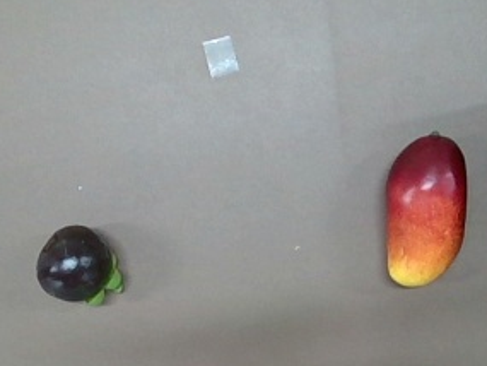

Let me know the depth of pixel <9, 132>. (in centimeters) 57.3 cm.
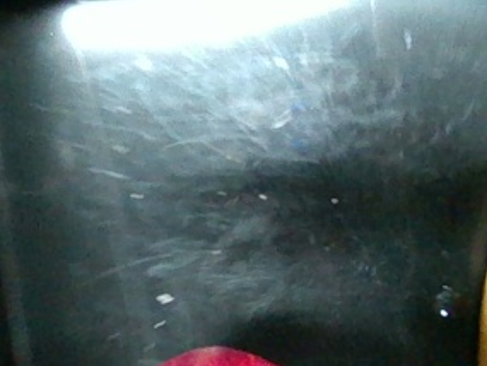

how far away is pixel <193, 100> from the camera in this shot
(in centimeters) 21.5 cm.
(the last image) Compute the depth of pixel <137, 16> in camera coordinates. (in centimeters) 21.2 cm.
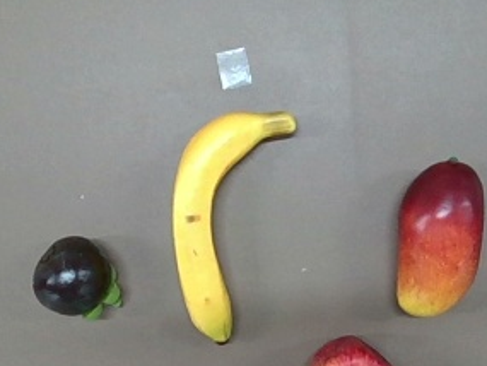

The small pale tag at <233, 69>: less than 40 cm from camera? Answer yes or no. No.
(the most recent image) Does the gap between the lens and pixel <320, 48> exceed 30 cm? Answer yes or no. Yes.
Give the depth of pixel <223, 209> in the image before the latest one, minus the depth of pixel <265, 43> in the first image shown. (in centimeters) -34.3 cm.
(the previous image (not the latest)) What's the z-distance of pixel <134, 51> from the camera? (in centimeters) 21.4 cm.
